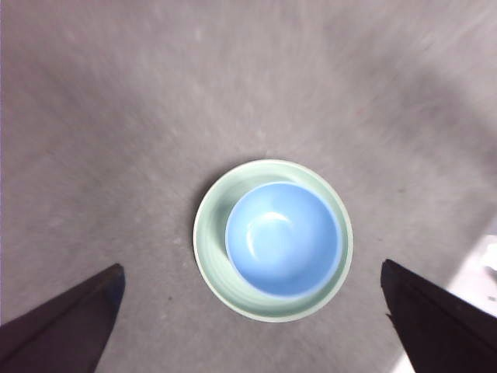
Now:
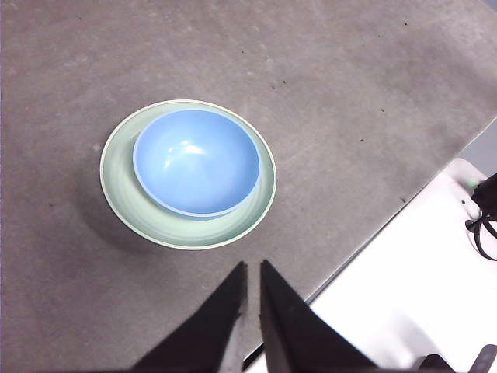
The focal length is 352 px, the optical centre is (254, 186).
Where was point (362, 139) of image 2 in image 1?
[380, 238]
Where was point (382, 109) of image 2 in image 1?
[401, 189]
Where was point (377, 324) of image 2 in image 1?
out of view
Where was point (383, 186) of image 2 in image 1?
hidden
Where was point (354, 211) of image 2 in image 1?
[375, 336]
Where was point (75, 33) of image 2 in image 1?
[51, 173]
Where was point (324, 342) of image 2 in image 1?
on the gripper
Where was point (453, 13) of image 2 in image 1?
[486, 12]
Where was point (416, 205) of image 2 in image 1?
hidden
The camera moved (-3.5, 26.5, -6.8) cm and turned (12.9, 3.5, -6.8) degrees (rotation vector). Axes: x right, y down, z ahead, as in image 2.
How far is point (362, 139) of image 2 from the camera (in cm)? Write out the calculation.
Match in image 1: (380, 238)
Lens distortion: small
Without the rotation = (380, 238) rotated by (-12.9, -3.5, 6.8) degrees = (351, 336)
Disparity in y = 336 - 139 = 197 px
Pixels from centre = 336 - 186 = 150 px
Depth = (focal length * move down - pixels from centre * move ahead) / disparity = (352 * 26.5 - 150 * (-6.8)) / 197 = (9328 - (-1020)) / 197 = 10348 / 197 = 52.5 cm
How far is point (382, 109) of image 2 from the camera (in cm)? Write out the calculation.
Match in image 1: (401, 189)
Lens distortion: small
Without the rotation = (401, 189) rotated by (-12.9, -3.5, 6.8) degrees = (375, 285)
Disparity in y = 285 - 109 = 176 px
Pixels from centre = 285 - 186 = 99 px
Depth = (focal length * move down - pixels from centre * move ahead) / disparity = (352 * 26.5 - 99 * (-6.8)) / 176 = (9328 - (-673.2)) / 176 = 10001.2 / 176 = 56.8 cm
